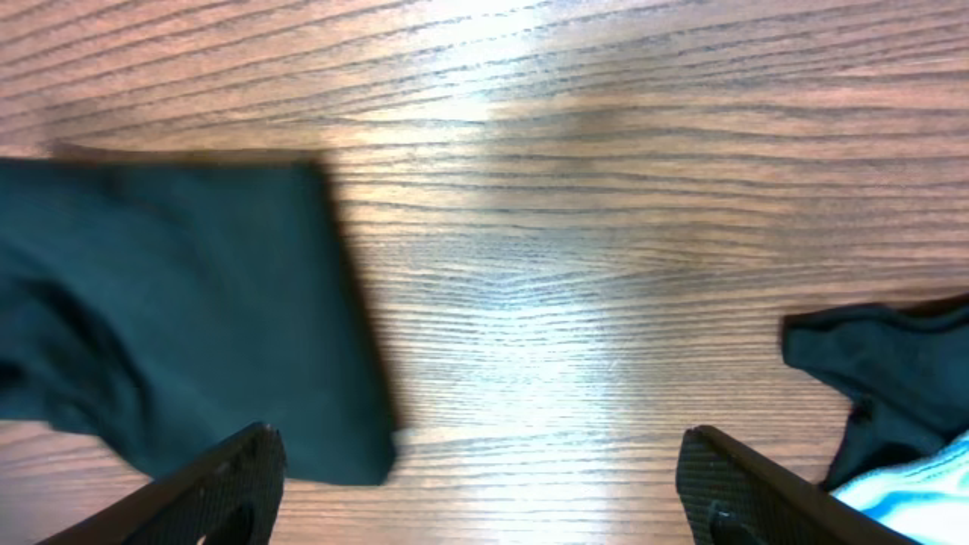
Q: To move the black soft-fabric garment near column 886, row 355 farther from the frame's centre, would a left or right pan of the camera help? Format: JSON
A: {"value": "left"}
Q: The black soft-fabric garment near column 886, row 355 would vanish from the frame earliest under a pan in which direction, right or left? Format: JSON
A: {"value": "left"}
